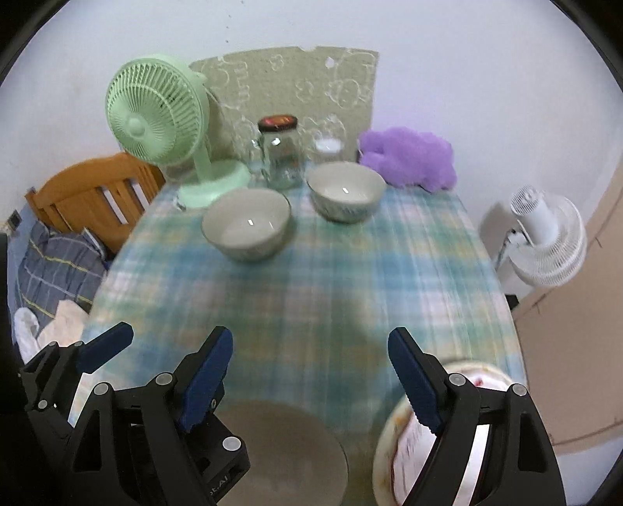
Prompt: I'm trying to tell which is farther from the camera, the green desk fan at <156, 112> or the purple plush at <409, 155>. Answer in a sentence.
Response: Between the purple plush at <409, 155> and the green desk fan at <156, 112>, the one that lies farther from the camera is the purple plush.

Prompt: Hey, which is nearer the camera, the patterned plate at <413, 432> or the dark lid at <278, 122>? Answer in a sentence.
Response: Weighing the patterned plate at <413, 432> against the dark lid at <278, 122> for camera distance, the nearer is the patterned plate.

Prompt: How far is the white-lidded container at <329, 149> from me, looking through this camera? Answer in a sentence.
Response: Measured from the camera, the white-lidded container at <329, 149> is 43.1 centimeters away.

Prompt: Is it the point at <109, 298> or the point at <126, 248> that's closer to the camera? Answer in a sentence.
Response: Looking at the point at <109, 298> and the point at <126, 248>, the camera sits closer to the point at <109, 298>.

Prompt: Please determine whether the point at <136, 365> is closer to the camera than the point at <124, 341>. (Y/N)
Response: N

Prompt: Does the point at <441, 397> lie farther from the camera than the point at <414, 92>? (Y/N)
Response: N

